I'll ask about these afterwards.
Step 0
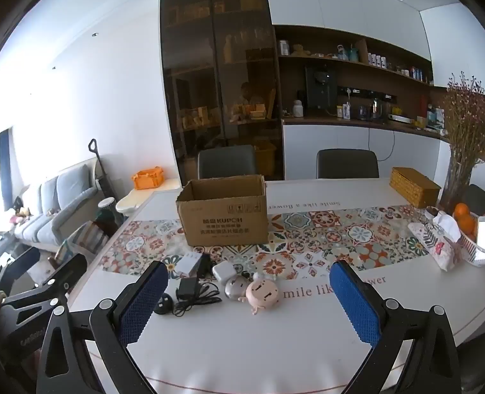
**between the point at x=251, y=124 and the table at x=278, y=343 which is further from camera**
The point at x=251, y=124

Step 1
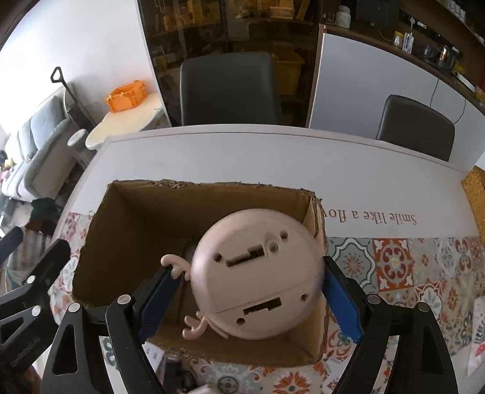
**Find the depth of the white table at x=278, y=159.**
Approx. 410mm

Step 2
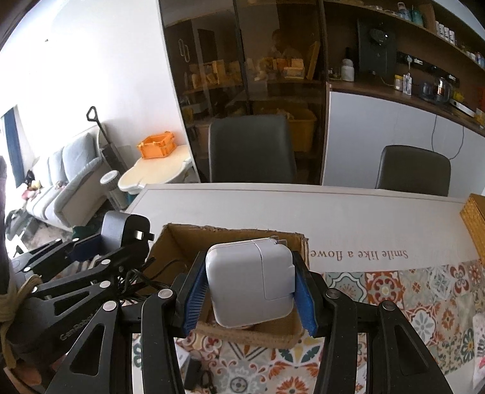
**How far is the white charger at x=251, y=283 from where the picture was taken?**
Approx. 86mm

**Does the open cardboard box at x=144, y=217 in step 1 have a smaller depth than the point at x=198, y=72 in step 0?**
Yep

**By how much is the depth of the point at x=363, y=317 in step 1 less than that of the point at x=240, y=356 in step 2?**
202mm

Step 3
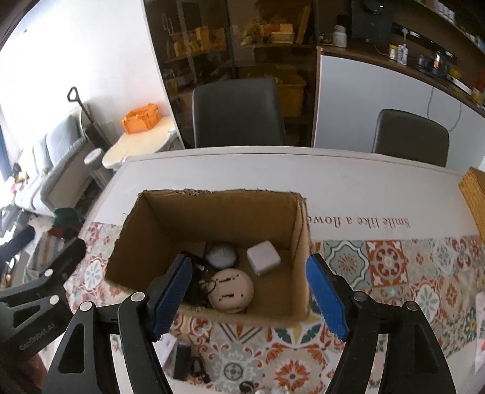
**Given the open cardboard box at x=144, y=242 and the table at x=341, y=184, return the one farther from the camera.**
The table

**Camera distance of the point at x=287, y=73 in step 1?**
Approx. 874mm

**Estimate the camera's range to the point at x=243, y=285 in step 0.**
Approx. 384mm

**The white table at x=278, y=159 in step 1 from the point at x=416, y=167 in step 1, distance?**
Approx. 412mm

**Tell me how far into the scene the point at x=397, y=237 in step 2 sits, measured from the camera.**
Approx. 386mm

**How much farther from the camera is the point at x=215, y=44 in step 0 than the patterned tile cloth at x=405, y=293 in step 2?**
825mm

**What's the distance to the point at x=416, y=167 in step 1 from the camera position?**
Approx. 388mm

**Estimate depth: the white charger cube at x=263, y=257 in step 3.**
Approx. 298mm

